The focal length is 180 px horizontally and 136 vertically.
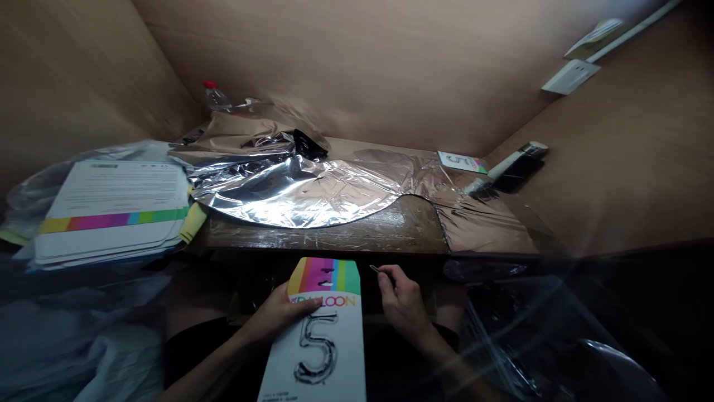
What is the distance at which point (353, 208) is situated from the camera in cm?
46.0

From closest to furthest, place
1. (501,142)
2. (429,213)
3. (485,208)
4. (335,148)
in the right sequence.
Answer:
1. (429,213)
2. (485,208)
3. (335,148)
4. (501,142)

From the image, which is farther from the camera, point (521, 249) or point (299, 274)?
point (521, 249)

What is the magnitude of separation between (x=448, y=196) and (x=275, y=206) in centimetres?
51.5

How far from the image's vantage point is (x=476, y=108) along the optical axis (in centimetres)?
62.5

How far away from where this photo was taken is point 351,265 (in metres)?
0.39

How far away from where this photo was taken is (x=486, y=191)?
0.63 meters

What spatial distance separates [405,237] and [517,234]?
1.181 feet

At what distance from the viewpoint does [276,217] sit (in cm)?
39.8

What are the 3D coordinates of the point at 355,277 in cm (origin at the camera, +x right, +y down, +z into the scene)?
(-1.2, 21.6, 36.9)

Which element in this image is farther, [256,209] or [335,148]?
[335,148]

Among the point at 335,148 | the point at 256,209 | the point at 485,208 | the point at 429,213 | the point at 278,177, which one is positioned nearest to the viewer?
the point at 256,209

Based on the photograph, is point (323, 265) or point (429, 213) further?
point (429, 213)

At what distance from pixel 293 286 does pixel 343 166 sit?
0.44 metres

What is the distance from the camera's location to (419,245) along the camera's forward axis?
425mm

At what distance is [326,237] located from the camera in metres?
0.39

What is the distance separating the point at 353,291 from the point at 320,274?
79 mm

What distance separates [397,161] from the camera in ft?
2.15

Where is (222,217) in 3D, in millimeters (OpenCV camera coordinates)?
(-300, 50, 378)

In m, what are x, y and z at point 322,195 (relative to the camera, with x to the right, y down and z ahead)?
(-0.103, -0.013, 0.472)

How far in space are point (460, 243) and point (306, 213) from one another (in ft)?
1.31

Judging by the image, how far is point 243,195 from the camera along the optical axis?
0.41 m

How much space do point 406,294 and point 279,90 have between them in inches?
30.89
